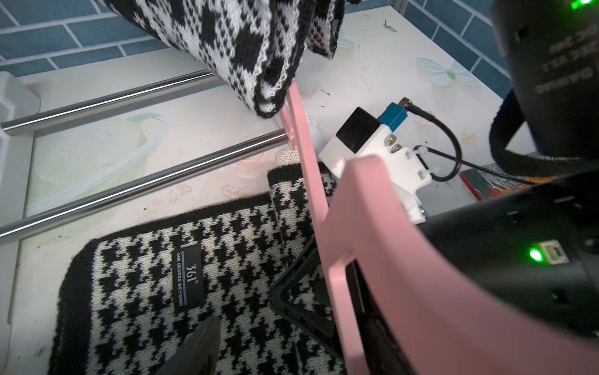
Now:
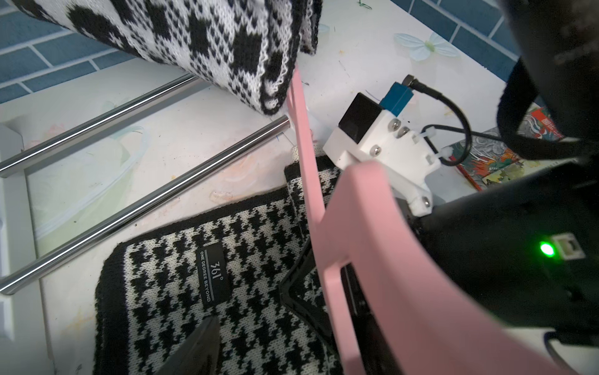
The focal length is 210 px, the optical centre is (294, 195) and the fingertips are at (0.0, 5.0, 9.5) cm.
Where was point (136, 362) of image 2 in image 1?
[94, 368]
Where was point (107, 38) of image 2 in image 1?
[132, 17]
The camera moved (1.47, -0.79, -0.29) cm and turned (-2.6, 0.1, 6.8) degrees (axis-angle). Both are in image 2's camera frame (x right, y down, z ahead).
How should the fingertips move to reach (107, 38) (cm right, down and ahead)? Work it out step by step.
Same point in image 1: (132, 17)
Lens distortion: small, but non-square pixels can throw off triangulation
Depth by eye: about 17.8 cm
Right of the camera: about -15.8 cm
Down from the camera: about -12.6 cm
From the fingertips = (right, down, depth) - fingertips = (-15.8, -12.6, 17.8) - (0.0, 5.0, 9.5) = (-15.8, -17.6, 8.3) cm
Is that point where the fingertips would close? no
